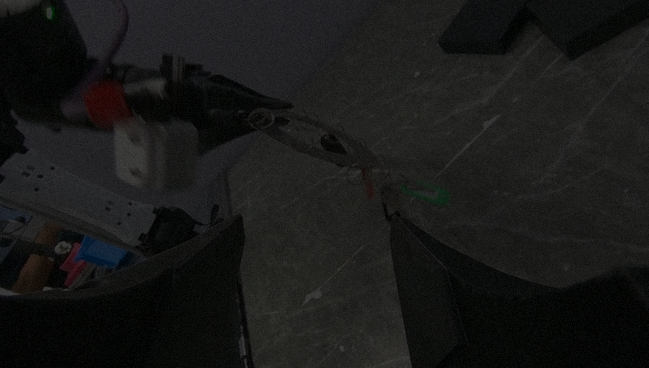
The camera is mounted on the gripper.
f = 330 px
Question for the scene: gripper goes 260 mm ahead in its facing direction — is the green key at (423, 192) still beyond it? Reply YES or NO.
NO
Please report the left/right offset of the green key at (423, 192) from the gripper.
right: 113 mm
